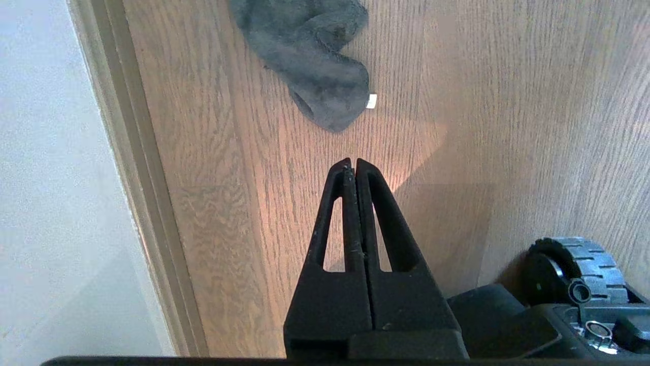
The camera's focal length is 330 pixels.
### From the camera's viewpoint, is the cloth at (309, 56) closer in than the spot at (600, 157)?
yes

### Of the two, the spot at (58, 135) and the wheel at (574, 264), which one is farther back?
wheel at (574, 264)

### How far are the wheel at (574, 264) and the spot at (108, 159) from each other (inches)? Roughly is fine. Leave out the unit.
24

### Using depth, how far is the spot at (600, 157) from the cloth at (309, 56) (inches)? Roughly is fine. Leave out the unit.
17

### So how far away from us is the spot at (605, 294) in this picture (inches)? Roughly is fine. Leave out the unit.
16

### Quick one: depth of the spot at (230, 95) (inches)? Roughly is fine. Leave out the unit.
17

